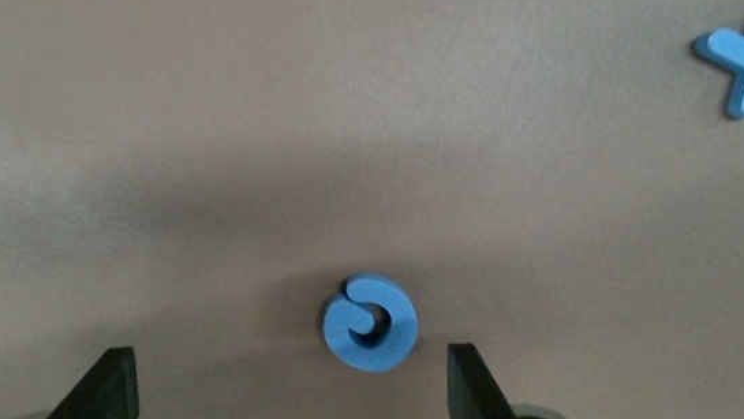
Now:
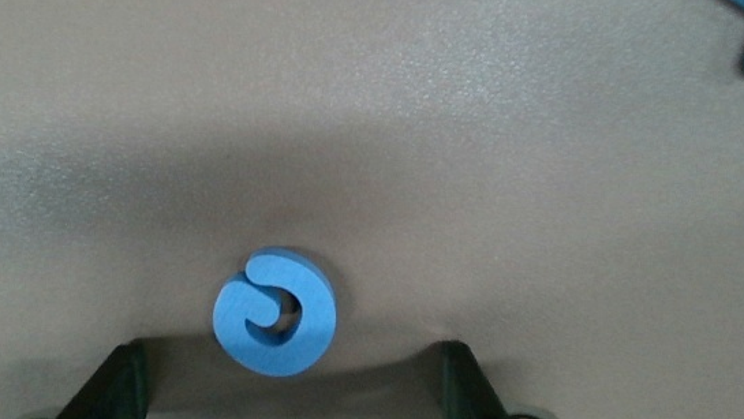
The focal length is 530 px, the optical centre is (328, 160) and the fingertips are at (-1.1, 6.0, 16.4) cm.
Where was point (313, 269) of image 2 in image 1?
[397, 288]
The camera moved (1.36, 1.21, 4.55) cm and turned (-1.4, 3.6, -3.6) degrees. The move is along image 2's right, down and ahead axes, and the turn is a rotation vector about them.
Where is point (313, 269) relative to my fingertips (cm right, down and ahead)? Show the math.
Match in image 1: (397, 288)
Lens distortion: small
Without the rotation = (397, 288) rotated by (1.4, -3.6, 3.6) degrees = (355, 277)
Parallax in x = 355 - 313 = 42 px
Pixels from centre = 355 - 328 = 27 px
Depth = (focal length * move right - pixels from centre * move ahead) / parallax = (530 * 1.36 - 27 * 4.55) / 42 = (720.8 - 122.85) / 42 = 597.95 / 42 = 14.2 cm
Right of the camera = (x - centre x) * depth / focal length = (313 - 328) * 14.2 / 530 = -0.4 cm
Down from the camera = (y - centre y) * depth / focal length = (269 - 160) * 14.2 / 530 = 2.9 cm
Offset = (right, down, depth) - fingertips = (-0.4, 2.9, 14.2) - (-1.1, 6.0, 16.4) = (0.7, -3.1, -2.2) cm
Would the fingertips close on that exact spot? no
